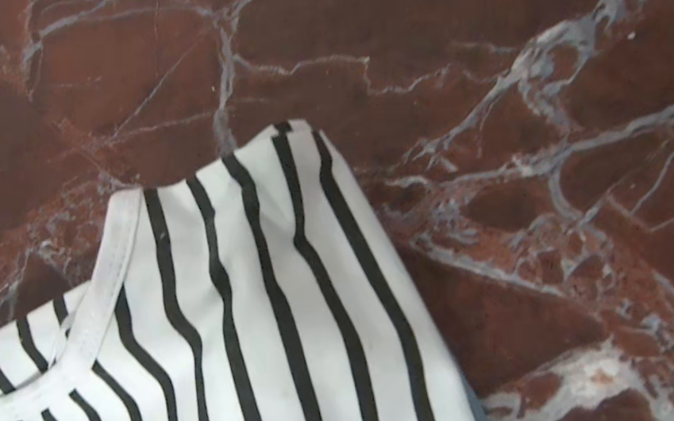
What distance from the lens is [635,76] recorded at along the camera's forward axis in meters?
0.222

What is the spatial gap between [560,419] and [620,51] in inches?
4.96

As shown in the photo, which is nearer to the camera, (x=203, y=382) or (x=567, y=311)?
(x=203, y=382)

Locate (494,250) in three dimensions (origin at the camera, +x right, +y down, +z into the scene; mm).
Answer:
(56, 15, 213)

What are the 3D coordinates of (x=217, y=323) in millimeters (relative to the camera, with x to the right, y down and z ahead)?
(-40, 35, 168)

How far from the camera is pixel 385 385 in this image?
0.173m

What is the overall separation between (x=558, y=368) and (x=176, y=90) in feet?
0.609

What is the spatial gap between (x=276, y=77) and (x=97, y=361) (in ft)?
0.437

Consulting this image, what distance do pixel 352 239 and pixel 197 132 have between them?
0.306 ft

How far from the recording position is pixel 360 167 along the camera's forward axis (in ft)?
0.739

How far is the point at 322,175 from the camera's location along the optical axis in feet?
0.621

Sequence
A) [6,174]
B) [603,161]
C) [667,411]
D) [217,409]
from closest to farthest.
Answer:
[217,409] → [667,411] → [603,161] → [6,174]

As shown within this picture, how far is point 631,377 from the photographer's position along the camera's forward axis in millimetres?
200

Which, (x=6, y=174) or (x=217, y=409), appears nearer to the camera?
(x=217, y=409)

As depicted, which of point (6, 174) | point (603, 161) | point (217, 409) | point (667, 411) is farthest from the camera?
point (6, 174)

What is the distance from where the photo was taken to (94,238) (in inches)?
9.06

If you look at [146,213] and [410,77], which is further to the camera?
[410,77]

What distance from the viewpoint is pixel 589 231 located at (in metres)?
0.212

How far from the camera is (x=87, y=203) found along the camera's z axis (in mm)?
234

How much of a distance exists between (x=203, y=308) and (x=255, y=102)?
0.327 ft

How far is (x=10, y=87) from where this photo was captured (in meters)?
0.250

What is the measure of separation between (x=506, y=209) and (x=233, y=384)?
0.391ft

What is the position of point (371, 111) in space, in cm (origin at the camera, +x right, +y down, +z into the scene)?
(1.1, -3.6, 23.0)
